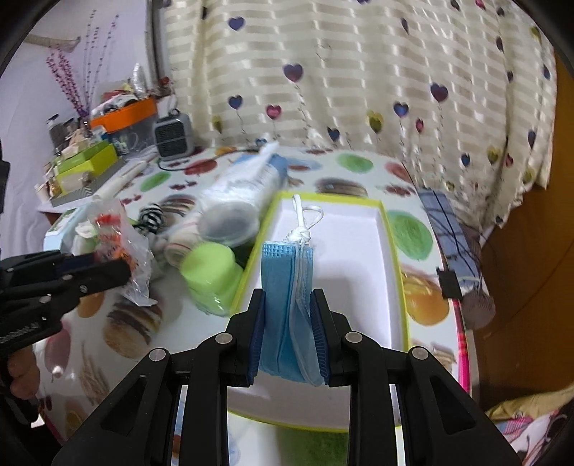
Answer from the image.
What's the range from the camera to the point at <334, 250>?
It's roughly 27.1 centimetres from the lens.
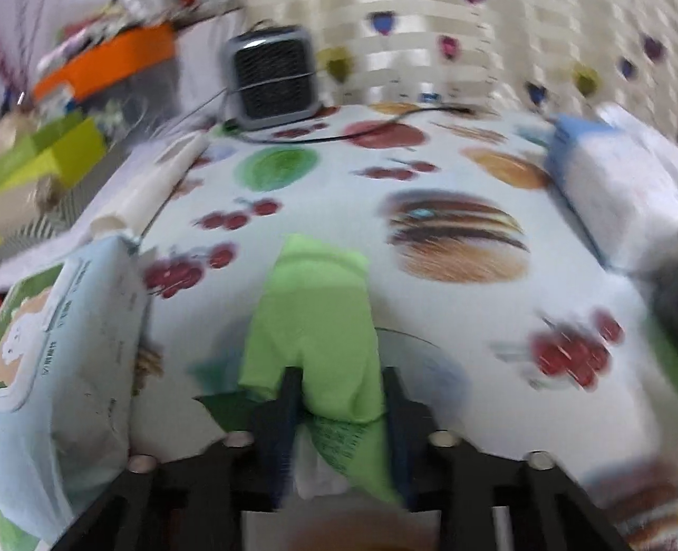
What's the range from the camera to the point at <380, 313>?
It's roughly 15.9 centimetres from the lens.
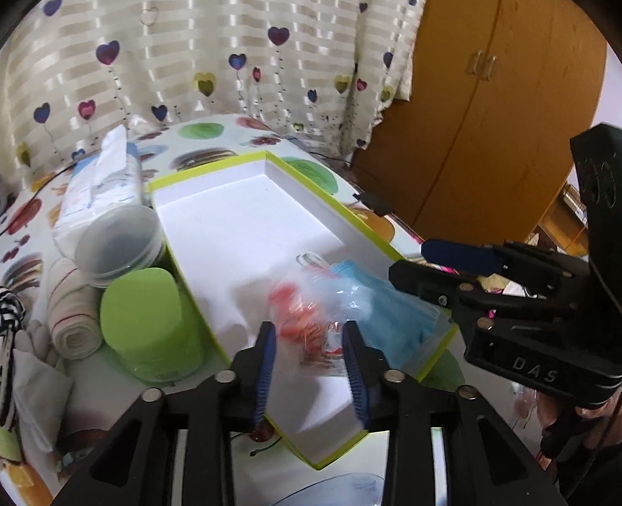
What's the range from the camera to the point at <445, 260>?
It's roughly 15.2 centimetres from the lens.
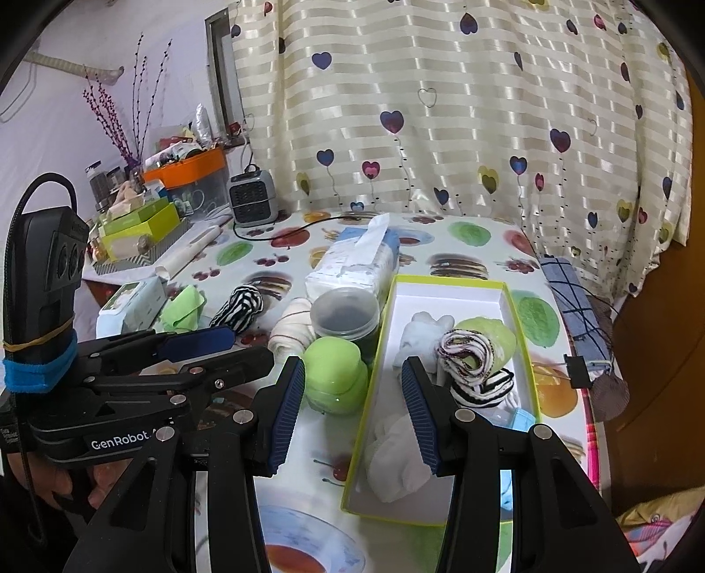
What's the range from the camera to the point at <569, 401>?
It's roughly 19.9 centimetres from the lens.
